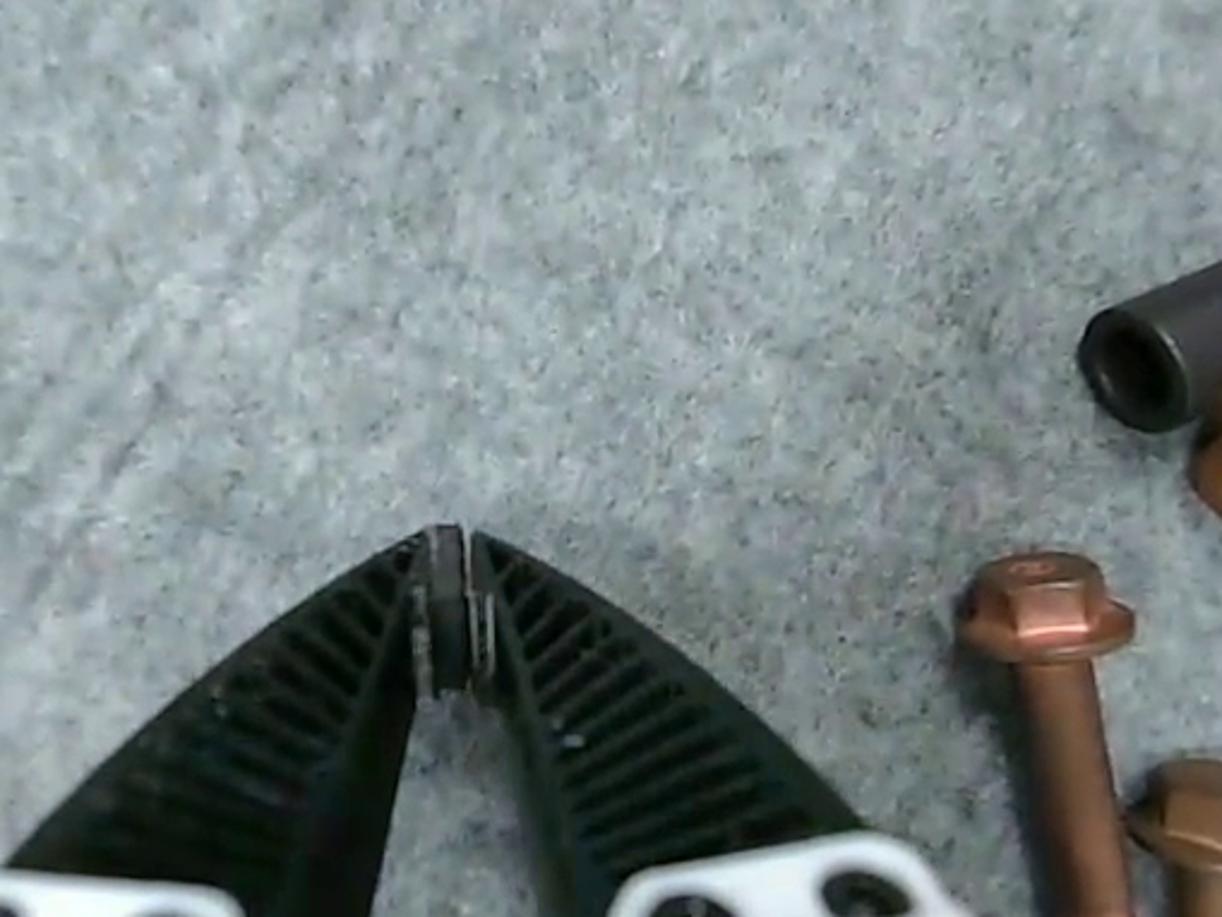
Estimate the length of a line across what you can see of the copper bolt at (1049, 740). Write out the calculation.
Physical size: about 4.5 cm
Endpoints: (1044, 553), (1054, 908)
Size in the image = sqrt((1054 - 1044)^2 + (908 - 553)^2) = 355 px
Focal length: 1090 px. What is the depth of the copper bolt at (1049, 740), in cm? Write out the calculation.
Distance from the camera = focal length * physical size / size in the image = 1090 * 4.5 / 355 = 13.8 cm
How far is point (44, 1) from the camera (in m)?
0.127
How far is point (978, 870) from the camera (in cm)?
14.1
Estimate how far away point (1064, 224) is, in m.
0.145
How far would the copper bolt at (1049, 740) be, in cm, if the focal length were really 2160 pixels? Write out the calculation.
Distance from the camera = focal length * physical size / size in the image = 2160 * 4.5 / 355 = 27.4 cm
